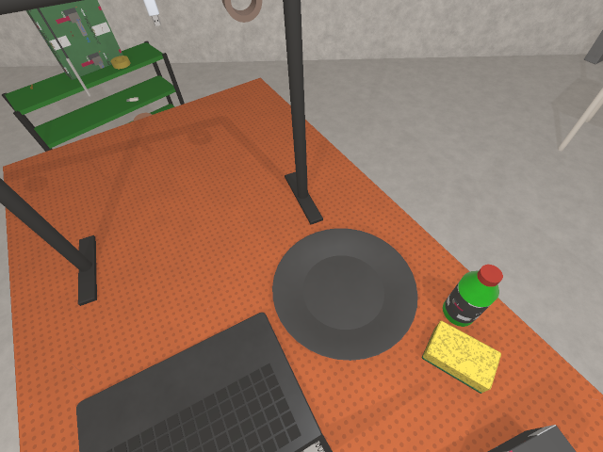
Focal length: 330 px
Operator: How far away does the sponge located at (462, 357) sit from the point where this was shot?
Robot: 497mm
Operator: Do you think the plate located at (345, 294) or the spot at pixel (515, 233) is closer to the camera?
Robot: the plate located at (345, 294)
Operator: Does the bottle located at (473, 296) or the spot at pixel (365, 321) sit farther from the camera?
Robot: the spot at pixel (365, 321)
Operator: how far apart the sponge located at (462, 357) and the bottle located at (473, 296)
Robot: 97mm
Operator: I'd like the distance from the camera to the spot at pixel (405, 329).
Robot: 541mm
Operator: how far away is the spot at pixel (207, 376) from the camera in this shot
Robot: 518mm
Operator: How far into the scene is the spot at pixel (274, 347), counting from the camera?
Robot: 540mm
